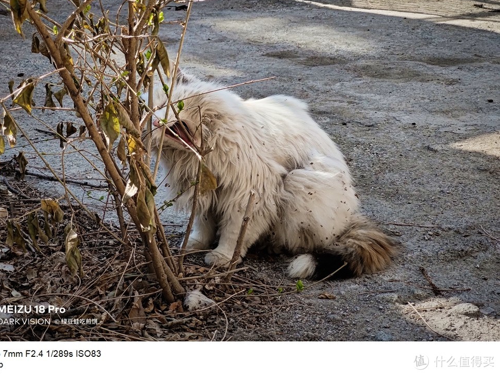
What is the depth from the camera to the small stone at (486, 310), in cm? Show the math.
Opposite edges: (480, 311), (495, 310)
Real span parallel to the image plane ≈ 6.8 cm
Span in the image = √((495 - 480)² + (311 - 310)²) = 15 px
Focal length ≈ 610 px
Distance = focal length · real span / span in the image = 610 · 6.8 / 15 = 276.5 cm
